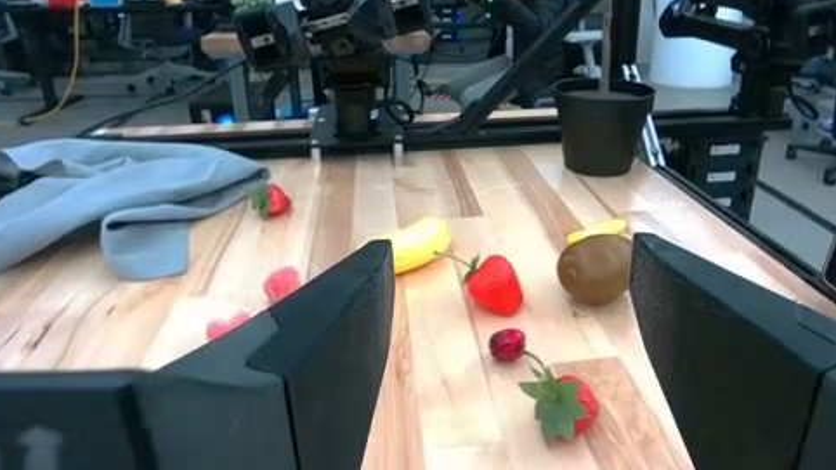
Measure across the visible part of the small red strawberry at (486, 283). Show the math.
True size ≈ 3.9 cm
Opposite edges: (467, 292), (515, 271)
Size in the image = sqrt((515 - 467)^2 + (292 - 271)^2) = 52 px
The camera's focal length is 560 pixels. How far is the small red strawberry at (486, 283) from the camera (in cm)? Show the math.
Depth = focal length * true size / size in the image = 560 * 3.9 / 52 = 42.0 cm
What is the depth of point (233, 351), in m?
0.063
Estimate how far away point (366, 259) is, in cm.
9.4
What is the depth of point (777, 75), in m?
0.818
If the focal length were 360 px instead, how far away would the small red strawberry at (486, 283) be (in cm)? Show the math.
Depth = focal length * true size / size in the image = 360 * 3.9 / 52 = 27.0 cm
